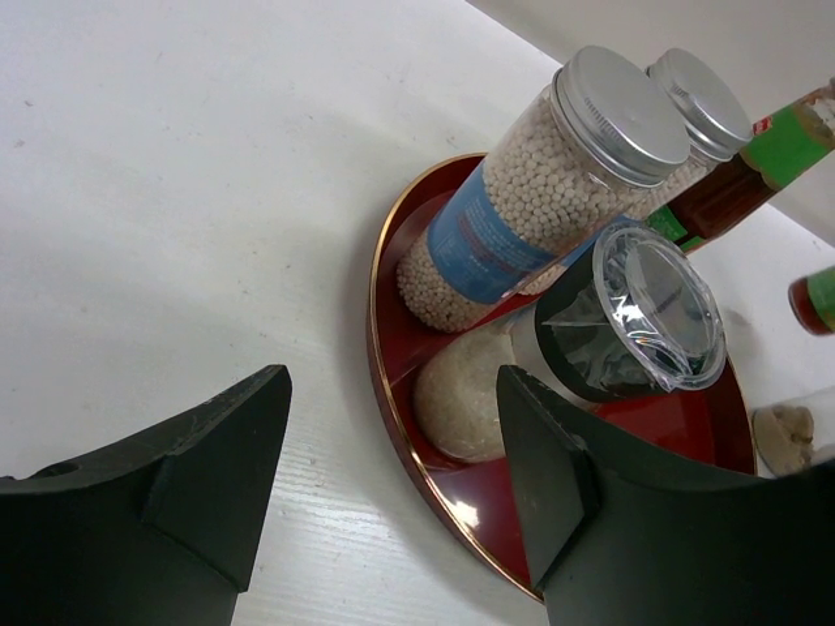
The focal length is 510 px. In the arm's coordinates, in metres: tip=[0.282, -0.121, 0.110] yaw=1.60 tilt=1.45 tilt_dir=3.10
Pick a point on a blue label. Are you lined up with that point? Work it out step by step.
Blue label: at (476, 253)
Going straight down, the gripper lands at: (286, 459)
Offset right in the image ~ 0.054 m
Offset up in the image ~ 0.082 m
Image right, in the arm's axes = (cos(yaw), sin(yaw)) = (cos(1.60), sin(1.60)) = (-0.029, 1.000)
Image up, in the arm's axes = (-sin(yaw), cos(yaw)) = (-1.000, -0.029)
Move = offset right * image right + offset up * image up = 0.054 * (-0.029, 1.000) + 0.082 * (-1.000, -0.029) = (-0.084, 0.052) m
New position = tip + move = (0.282, -0.121) + (-0.084, 0.052) = (0.198, -0.069) m
Length of the move = sqrt((-0.084)**2 + 0.052**2) = 0.099 m
Lined up (within 0.02 m)? 0.099 >= 0.02, so no
